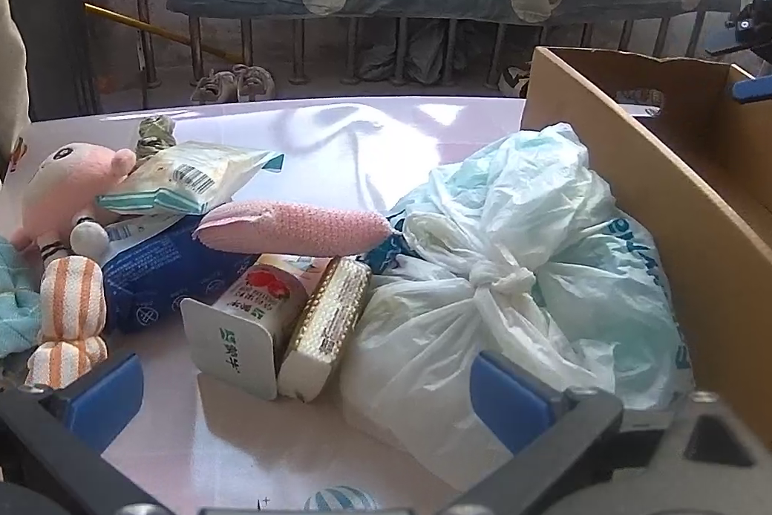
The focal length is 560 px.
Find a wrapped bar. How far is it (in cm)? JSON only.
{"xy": [328, 324], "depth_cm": 29.7}
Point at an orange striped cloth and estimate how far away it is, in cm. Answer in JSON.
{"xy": [68, 316], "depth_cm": 30.2}
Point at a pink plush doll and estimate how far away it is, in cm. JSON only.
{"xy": [64, 190], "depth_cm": 38.7}
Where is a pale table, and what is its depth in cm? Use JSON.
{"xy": [347, 138], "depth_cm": 54.5}
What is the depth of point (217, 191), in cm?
38.0
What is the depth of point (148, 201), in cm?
38.1
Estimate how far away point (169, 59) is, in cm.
156.2
